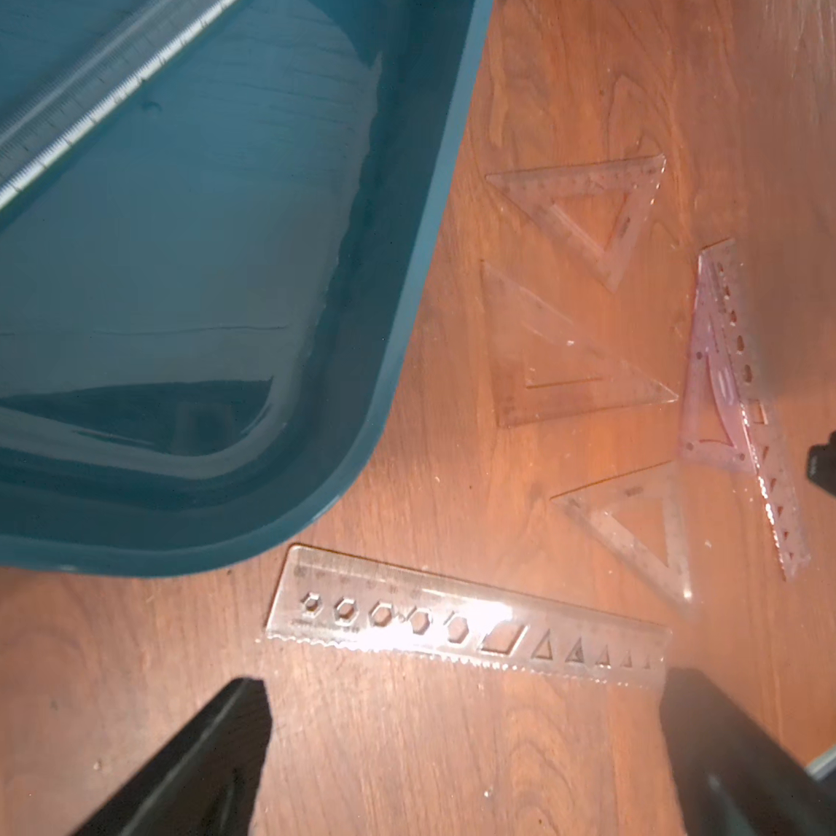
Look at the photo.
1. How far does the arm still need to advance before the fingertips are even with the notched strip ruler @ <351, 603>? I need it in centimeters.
I'd say 7.6 centimeters.
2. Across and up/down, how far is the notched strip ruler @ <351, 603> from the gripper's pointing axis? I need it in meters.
To center the notched strip ruler @ <351, 603> on the tool axis, the gripper moves 0.047 meters left and 0.063 meters down.
